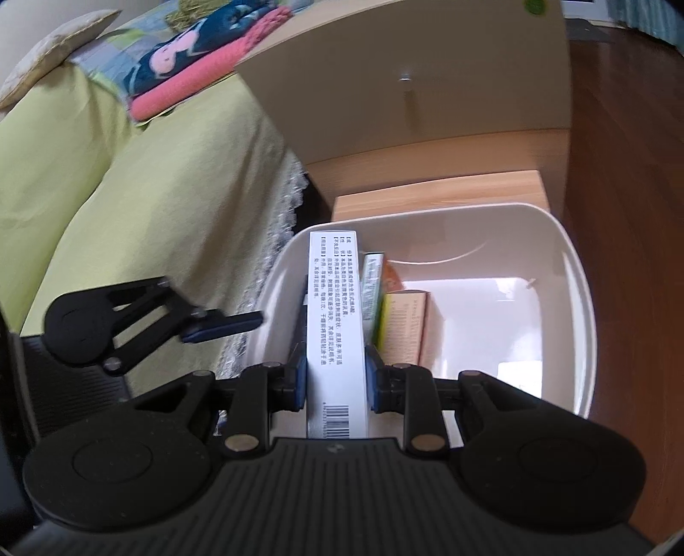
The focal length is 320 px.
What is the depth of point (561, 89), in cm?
25.1
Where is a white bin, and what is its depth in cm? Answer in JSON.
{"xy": [573, 265], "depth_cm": 19.4}
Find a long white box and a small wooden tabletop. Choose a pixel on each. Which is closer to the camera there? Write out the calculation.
Long white box: at (335, 325), depth ≈ 12.5 cm
Small wooden tabletop: at (427, 192), depth ≈ 42.3 cm
Comparison: 12.5 < 42.3
Answer: long white box
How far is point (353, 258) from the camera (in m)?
0.144
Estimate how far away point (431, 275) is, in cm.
34.3
